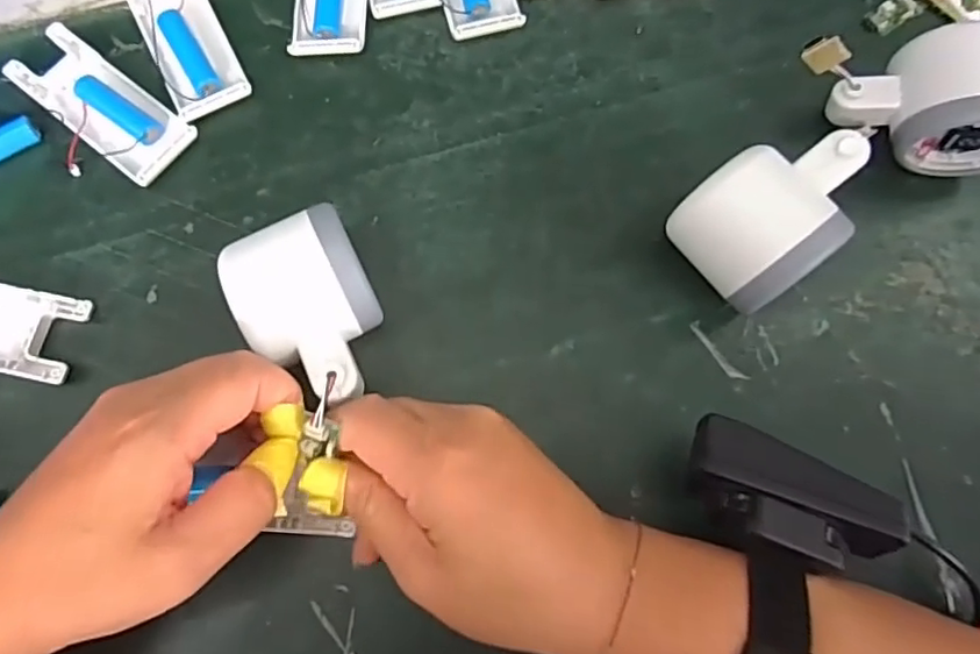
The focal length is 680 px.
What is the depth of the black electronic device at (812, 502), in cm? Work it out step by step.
Edge pixels: (693, 438), (907, 545)
True span ≈ 8.8 cm
Span in the image = √((907 − 693)² + (545 − 438)²) = 239 px
Distance from the camera = focal length × true span ÷ span in the image = 680 × 8.8 ÷ 239 = 25.0 cm
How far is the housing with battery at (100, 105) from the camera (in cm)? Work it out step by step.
Edge pixels: (11, 60), (159, 176)
True span ≈ 9.7 cm
Span in the image = √((159 − 11)² + (176 − 60)²) = 188 px
Distance from the camera = focal length × true span ÷ span in the image = 680 × 9.7 ÷ 188 = 35.1 cm
